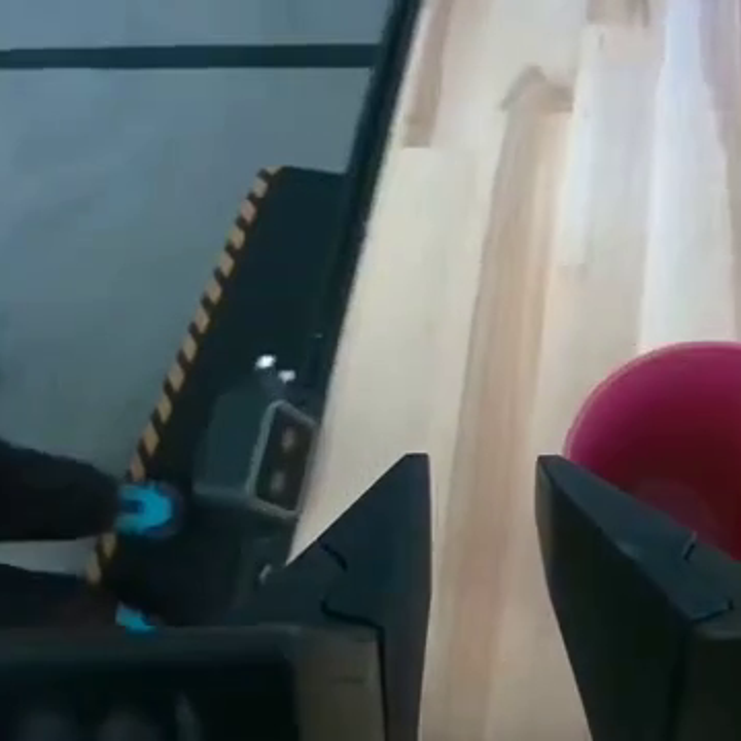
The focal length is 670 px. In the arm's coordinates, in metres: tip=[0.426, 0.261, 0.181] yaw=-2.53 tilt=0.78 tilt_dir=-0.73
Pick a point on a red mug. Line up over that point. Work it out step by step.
Red mug: at (715, 429)
Where the gripper would land: (560, 582)
Offset right in the image ≈ 0.054 m
Offset up in the image ≈ 0.037 m
Image right, in the arm's axes = (cos(yaw), sin(yaw)) = (cos(-2.53), sin(-2.53)) = (-0.819, -0.574)
Image up, in the arm's axes = (-sin(yaw), cos(yaw)) = (0.574, -0.819)
Move = offset right * image right + offset up * image up = 0.054 * (-0.819, -0.574) + 0.037 * (0.574, -0.819) = (-0.023, -0.061) m
Target = tip + move = (0.426, 0.261) + (-0.023, -0.061) = (0.403, 0.200) m
Length of the move = sqrt((-0.023)^2 + (-0.061)^2) = 0.065 m
Lined up before the move (within 0.02 m)? 0.065 >= 0.02, so no
